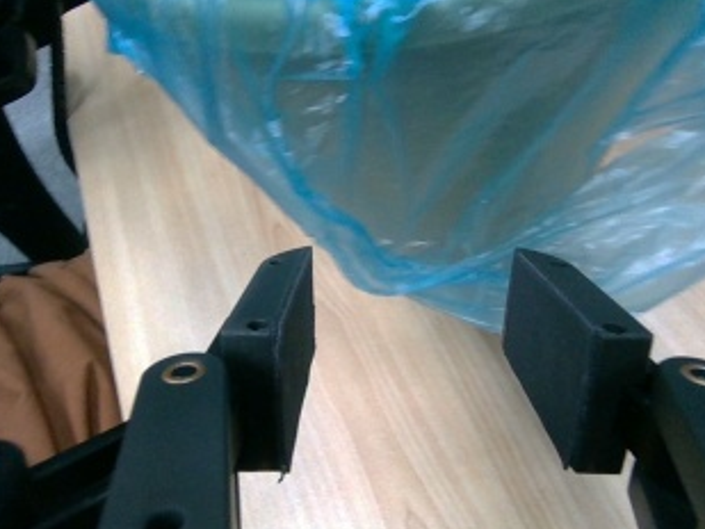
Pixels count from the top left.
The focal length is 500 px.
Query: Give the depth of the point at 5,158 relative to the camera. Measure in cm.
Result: About 46.2cm
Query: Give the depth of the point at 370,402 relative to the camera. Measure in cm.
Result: About 25.8cm
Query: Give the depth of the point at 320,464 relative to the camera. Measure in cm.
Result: About 24.8cm
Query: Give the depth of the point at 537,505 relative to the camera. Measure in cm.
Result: About 22.0cm
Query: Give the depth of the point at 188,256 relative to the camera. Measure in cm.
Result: About 33.0cm
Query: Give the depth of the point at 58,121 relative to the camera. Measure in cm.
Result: About 43.4cm
